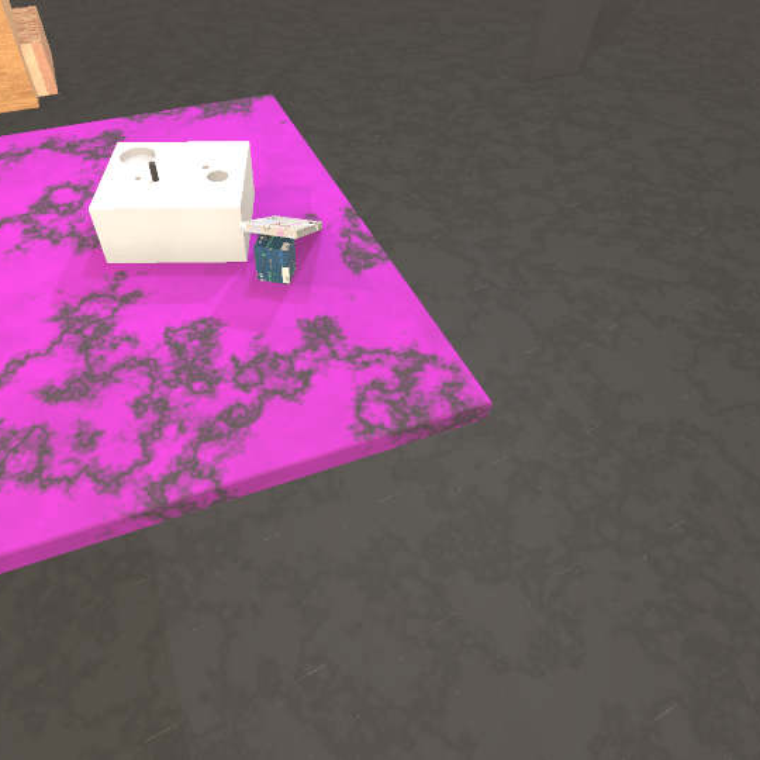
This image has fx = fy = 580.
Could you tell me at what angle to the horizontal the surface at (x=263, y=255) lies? ~89 degrees
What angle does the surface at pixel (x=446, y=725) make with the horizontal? ~0 degrees
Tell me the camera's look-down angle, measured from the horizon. ~49 degrees
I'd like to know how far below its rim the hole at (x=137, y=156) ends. ~1 centimetre
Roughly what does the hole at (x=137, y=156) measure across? ~5 centimetres
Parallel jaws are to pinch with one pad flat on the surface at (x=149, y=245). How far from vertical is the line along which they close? ~90 degrees
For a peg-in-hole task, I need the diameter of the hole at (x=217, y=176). ~3 centimetres
